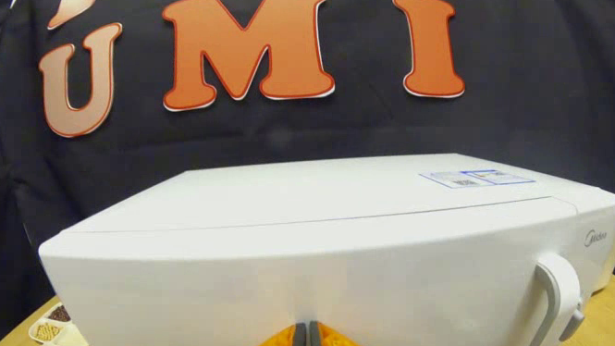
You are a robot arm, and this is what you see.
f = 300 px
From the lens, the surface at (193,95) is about 0.58 meters away.
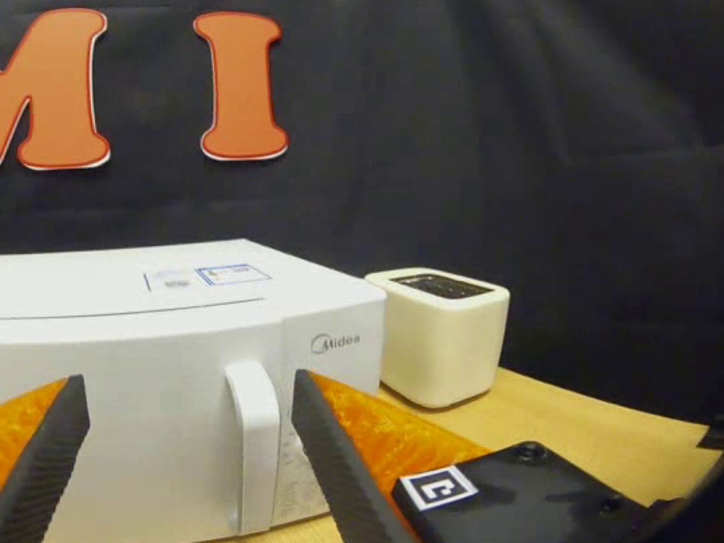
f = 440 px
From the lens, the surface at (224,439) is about 0.23 meters away.
